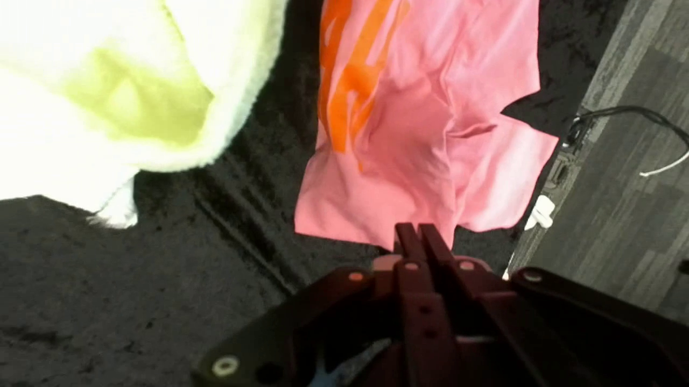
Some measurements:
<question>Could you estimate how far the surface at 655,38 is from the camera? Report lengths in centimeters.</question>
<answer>133.9</answer>
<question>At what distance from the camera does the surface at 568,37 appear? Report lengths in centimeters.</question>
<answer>30.1</answer>
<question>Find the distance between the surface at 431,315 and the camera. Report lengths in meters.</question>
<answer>0.096</answer>
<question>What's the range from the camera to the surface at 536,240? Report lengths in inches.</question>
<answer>61.7</answer>
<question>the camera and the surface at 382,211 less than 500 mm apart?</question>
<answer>yes</answer>
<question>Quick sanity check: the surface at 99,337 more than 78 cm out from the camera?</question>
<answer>no</answer>
